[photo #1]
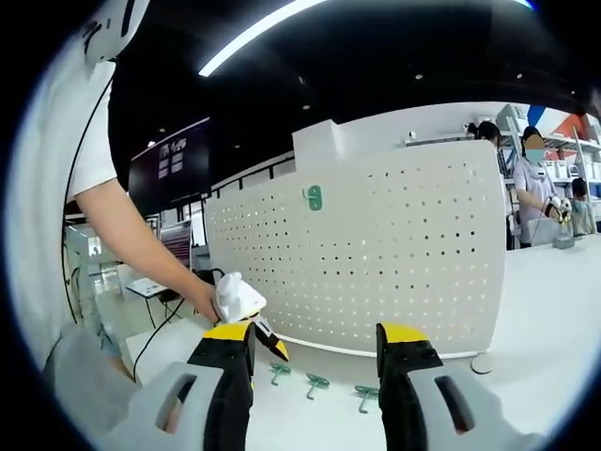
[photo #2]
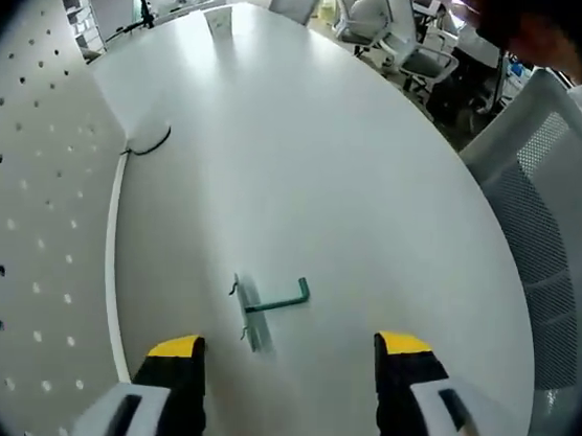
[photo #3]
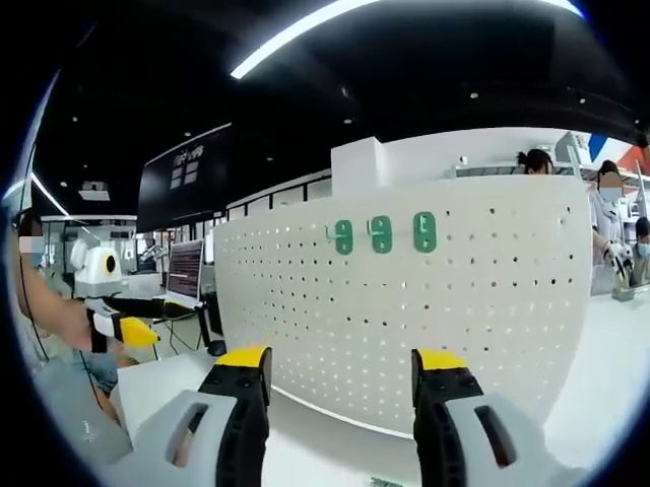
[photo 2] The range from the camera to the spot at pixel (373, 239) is 14.4 cm.
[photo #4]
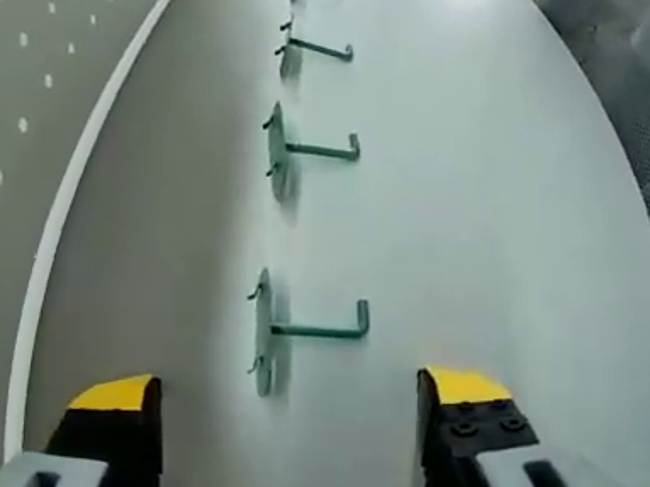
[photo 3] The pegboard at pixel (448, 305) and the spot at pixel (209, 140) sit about 85.1 cm from each other.
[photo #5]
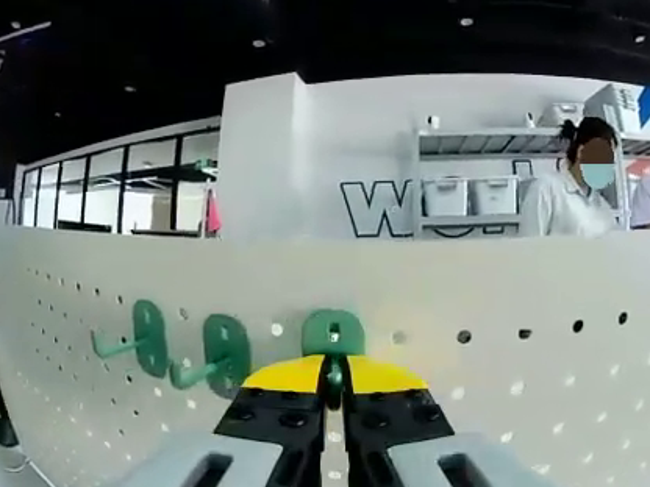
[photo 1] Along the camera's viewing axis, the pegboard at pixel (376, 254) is 30.9 cm out.
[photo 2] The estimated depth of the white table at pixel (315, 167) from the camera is 17.3 cm.
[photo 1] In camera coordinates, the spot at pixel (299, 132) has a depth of 298.5 cm.
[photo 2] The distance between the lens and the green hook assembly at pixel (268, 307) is 12.2 cm.
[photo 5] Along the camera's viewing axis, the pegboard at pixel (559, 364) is 10.9 cm out.
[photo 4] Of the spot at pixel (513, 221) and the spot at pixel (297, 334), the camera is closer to the spot at pixel (297, 334).
